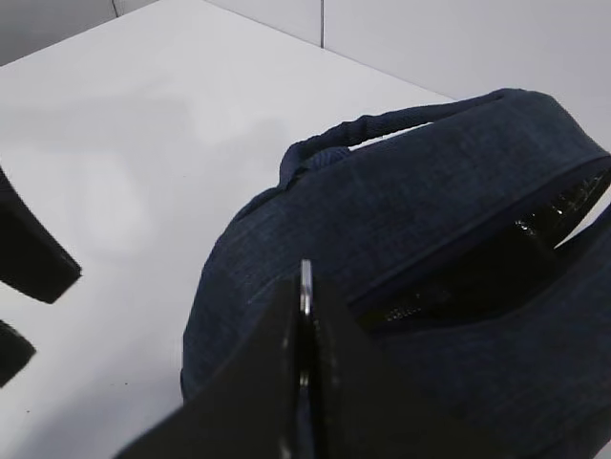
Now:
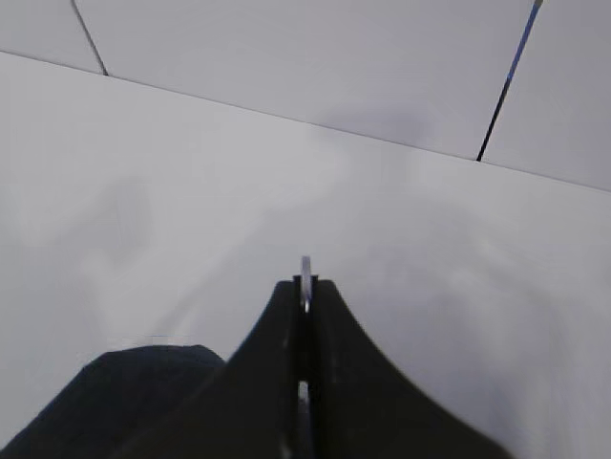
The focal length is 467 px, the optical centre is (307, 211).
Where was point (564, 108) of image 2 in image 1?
out of view
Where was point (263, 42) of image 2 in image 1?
[483, 33]
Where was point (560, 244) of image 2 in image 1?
out of view
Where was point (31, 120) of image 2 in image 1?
[276, 69]
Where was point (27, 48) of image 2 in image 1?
[281, 19]
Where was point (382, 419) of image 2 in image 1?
on the gripper
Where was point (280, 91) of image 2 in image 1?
[480, 77]
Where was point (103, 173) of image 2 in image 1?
[324, 112]
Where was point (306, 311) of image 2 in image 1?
on the gripper
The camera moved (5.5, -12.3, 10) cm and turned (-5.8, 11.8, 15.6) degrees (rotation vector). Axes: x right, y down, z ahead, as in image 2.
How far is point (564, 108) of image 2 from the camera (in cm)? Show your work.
Same point in image 1: out of view, so can't triangulate
Depth by eye ~ 33.5 cm
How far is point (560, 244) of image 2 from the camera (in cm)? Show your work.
Same point in image 1: out of view, so can't triangulate
Depth by eye ~ 36.2 cm
